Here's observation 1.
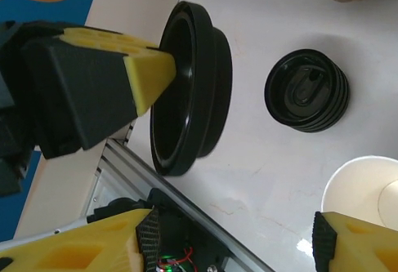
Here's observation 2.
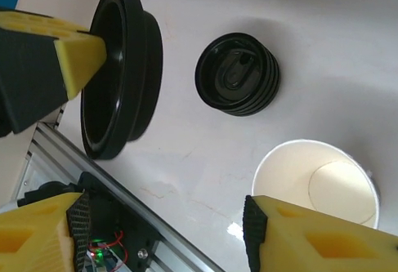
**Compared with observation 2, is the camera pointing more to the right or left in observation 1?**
Left.

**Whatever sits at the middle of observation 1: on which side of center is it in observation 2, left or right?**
Left.

